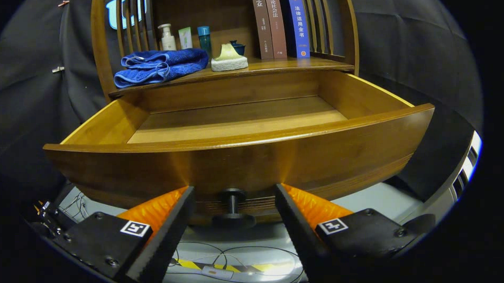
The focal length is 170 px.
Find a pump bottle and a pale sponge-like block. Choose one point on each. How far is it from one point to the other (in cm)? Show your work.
Pump bottle: at (167, 37), depth ≈ 47.6 cm
Pale sponge-like block: at (229, 63), depth ≈ 30.6 cm
Gap in the image plane ≈ 27.6 cm
Depth gap = 47.6 - 30.6 = 17.0 cm
Total distance = √(gap in the image plane² + depth gap²) = √(27.6² + 17.0²) = 32.4 cm
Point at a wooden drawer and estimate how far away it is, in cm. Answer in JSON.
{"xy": [236, 163], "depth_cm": 11.7}
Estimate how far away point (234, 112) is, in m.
0.402
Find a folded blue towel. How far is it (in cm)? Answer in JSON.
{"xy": [159, 65], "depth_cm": 30.5}
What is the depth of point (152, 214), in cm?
8.6
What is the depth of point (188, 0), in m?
0.490
